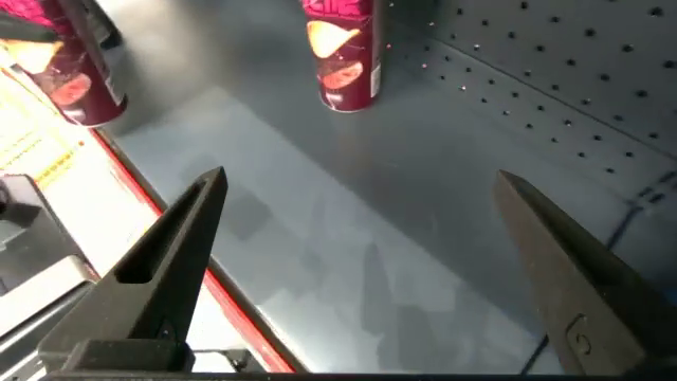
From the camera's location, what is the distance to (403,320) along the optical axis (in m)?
0.266

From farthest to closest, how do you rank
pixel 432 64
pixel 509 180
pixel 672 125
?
pixel 432 64 > pixel 672 125 > pixel 509 180

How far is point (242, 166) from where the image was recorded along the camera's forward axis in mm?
352

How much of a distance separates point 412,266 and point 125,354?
248 mm

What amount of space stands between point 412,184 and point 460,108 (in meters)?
0.108

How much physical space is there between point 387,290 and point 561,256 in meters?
0.205

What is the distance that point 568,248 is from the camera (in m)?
0.086

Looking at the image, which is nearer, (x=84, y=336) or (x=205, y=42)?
(x=84, y=336)

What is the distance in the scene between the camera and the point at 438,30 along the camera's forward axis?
327 millimetres

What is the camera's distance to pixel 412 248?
0.960 feet

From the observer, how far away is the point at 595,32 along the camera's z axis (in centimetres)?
23.6

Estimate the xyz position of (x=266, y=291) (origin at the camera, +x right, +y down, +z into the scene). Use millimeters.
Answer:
(-59, 86, 291)

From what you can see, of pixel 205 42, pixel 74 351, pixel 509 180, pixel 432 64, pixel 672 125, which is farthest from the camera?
pixel 205 42

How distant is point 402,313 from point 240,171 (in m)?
0.204

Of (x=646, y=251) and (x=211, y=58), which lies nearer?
(x=646, y=251)

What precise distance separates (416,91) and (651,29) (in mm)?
198

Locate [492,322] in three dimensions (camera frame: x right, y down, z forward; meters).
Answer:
(0.117, 0.100, 0.259)

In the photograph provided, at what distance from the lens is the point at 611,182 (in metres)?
0.300

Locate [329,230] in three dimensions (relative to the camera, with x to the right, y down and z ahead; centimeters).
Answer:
(-0.6, 3.6, 30.9)

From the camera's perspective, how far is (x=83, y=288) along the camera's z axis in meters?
0.449

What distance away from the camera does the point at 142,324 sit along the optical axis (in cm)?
6.8

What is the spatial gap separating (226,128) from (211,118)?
26mm

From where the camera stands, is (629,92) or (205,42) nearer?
(629,92)
